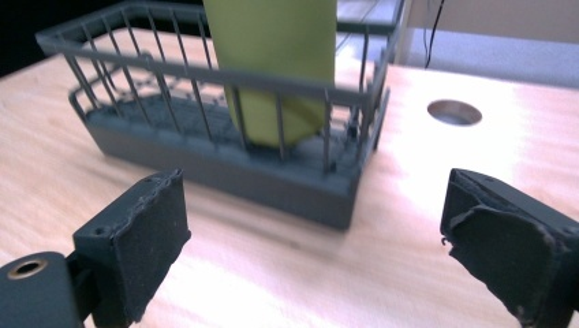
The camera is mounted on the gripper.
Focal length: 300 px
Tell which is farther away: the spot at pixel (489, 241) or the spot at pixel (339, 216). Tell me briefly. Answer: I'd go with the spot at pixel (339, 216).
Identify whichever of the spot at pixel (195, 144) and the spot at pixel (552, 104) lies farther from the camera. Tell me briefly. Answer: Farther: the spot at pixel (552, 104)
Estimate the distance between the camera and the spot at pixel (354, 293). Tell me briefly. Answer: I'd estimate 164 millimeters.
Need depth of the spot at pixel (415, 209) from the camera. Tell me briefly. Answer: It's about 203 millimeters away.
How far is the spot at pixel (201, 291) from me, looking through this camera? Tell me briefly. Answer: 170 millimeters from the camera.
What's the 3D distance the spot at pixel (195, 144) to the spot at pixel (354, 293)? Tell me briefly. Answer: About 143 millimeters, straight-line.
